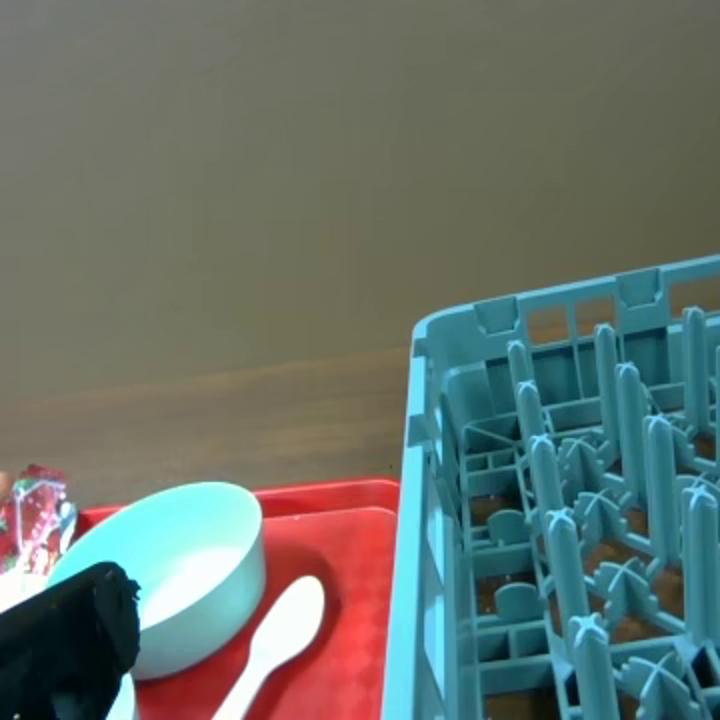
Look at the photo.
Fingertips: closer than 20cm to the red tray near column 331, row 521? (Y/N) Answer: N
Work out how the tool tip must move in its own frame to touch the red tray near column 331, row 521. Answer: left by 7.3cm, down by 19.8cm and forward by 26.5cm
